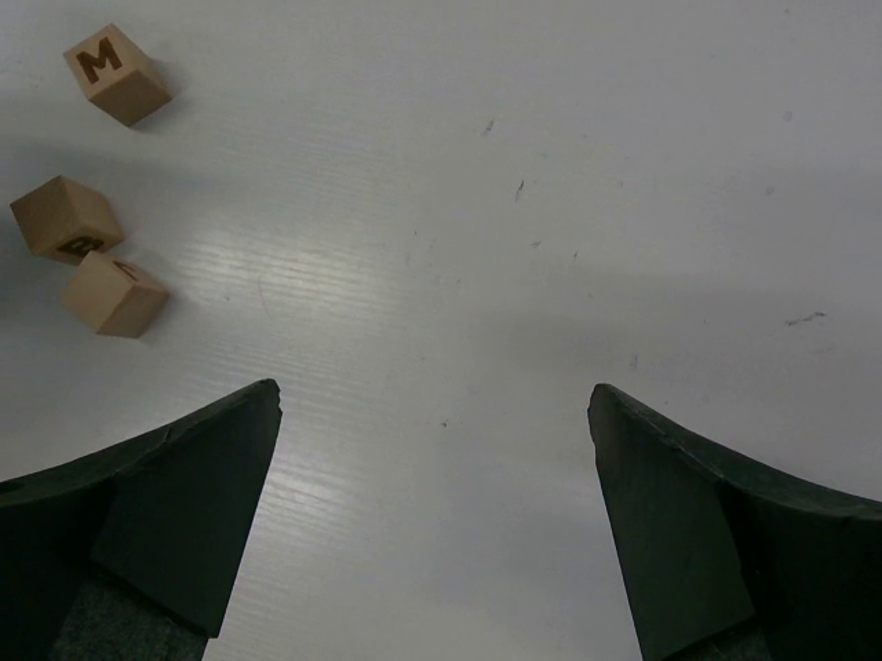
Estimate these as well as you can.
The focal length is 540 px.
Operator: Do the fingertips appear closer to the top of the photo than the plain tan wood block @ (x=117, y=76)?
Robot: no
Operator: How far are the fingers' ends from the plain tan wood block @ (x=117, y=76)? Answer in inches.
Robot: 9.4 inches
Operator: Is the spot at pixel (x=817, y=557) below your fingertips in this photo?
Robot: yes
